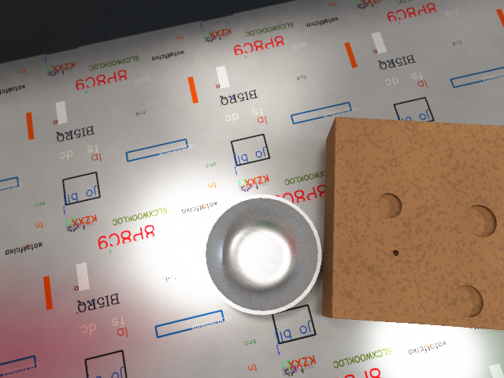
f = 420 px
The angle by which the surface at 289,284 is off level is 44°.
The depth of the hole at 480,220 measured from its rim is 0.4cm.
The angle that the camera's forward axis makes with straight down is 15°.
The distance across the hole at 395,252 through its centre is 0.5cm.
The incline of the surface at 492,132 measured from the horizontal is 0°.
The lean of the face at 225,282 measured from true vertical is 37°.
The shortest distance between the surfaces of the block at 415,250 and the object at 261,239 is 0.6cm.
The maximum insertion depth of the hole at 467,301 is 0.3cm.
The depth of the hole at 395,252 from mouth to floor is 0.8cm.
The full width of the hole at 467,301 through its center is 2.3cm.
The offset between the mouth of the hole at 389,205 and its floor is 0.4cm.
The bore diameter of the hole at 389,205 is 2.0cm.
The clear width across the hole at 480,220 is 2.6cm.
